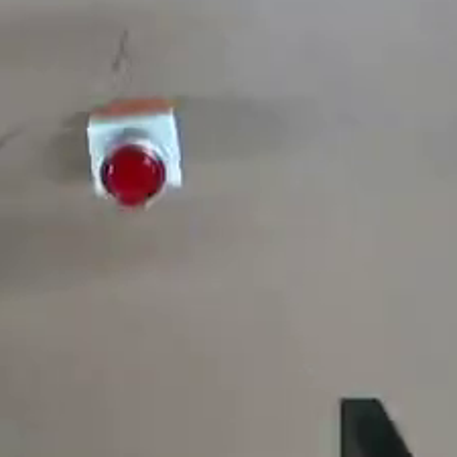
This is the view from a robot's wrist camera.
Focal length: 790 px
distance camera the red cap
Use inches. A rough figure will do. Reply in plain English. 12 inches from the camera.
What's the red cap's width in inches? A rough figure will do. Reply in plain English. Close to 1 inch.
